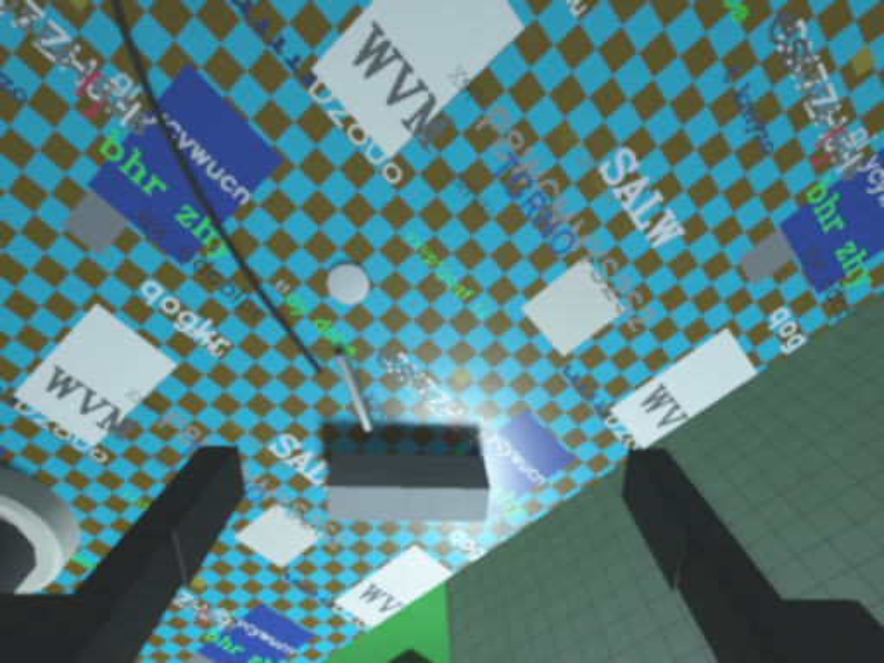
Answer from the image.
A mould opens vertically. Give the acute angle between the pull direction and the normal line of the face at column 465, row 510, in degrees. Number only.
0

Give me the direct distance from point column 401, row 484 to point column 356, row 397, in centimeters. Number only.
5.5

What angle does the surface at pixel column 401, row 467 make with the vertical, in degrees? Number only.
0

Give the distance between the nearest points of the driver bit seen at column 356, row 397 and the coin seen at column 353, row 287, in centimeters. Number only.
2.8

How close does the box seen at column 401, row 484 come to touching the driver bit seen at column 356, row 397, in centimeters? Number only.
2.0

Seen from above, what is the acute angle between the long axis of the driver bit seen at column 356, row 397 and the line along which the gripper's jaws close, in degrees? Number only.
75

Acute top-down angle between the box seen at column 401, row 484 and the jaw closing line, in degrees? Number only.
4

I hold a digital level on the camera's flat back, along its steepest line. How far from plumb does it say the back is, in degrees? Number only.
66

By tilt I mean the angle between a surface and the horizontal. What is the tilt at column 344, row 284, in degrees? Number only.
0

